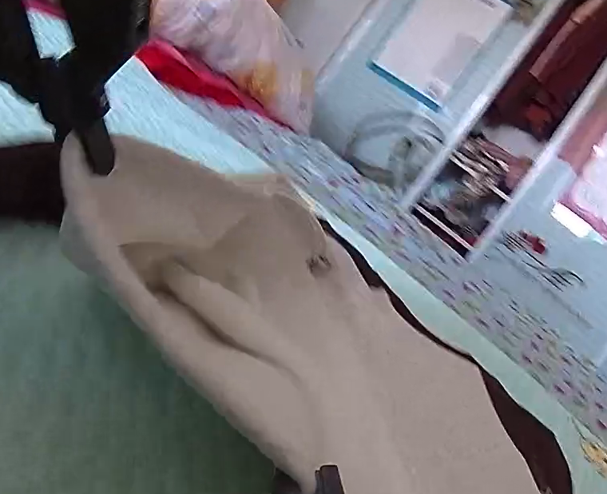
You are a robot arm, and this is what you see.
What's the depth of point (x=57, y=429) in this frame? 20.4 cm
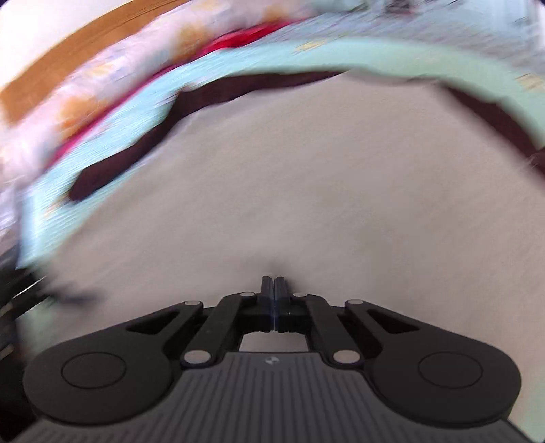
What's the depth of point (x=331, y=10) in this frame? 166.5 cm
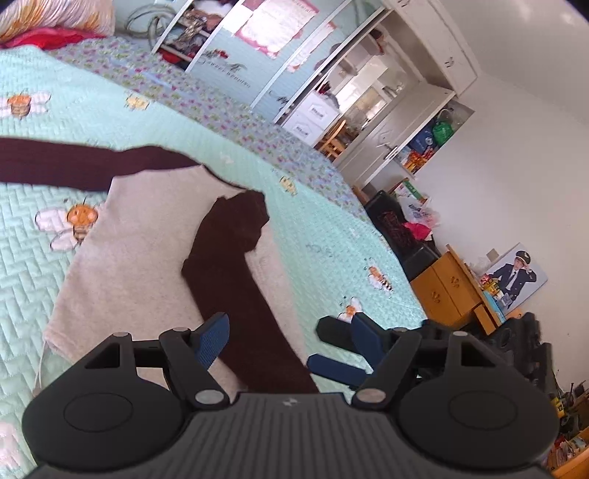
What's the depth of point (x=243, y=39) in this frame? 177.0 cm
